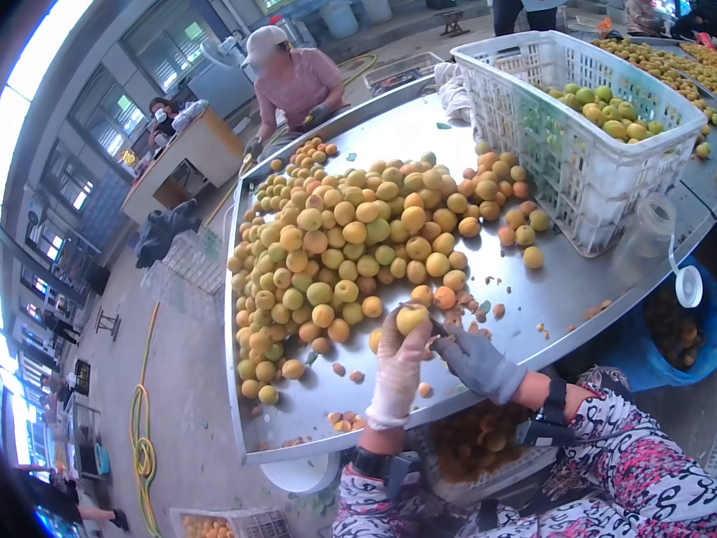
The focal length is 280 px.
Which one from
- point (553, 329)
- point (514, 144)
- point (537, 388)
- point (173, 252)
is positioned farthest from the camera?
point (173, 252)

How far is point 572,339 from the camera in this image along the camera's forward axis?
327 mm

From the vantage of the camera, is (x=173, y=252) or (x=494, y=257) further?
(x=173, y=252)

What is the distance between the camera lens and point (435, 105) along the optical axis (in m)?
0.813

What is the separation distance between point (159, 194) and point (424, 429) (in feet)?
8.500

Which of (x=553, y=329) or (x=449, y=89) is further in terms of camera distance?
(x=449, y=89)

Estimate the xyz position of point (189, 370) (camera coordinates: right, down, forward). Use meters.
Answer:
(-0.945, 0.543, 1.262)

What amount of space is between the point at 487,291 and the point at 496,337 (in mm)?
90

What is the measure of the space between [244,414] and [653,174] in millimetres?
934

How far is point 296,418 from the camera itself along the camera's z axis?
0.514 meters

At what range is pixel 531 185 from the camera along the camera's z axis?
0.505 meters

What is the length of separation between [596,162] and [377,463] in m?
0.504

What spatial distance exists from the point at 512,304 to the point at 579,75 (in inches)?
25.06

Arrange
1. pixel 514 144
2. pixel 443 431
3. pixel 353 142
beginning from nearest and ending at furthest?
pixel 514 144 → pixel 443 431 → pixel 353 142

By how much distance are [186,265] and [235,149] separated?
3.493 ft

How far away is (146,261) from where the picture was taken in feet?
3.053

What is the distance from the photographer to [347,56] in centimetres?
247.5

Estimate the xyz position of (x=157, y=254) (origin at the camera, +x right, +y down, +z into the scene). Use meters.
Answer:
(-0.823, -0.059, 0.922)

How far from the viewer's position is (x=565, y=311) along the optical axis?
0.387m

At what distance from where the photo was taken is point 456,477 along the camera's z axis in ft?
1.647

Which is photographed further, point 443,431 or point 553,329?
point 443,431

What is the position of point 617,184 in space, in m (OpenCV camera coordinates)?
(0.360, -0.124, 0.255)

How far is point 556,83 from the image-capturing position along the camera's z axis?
523 millimetres
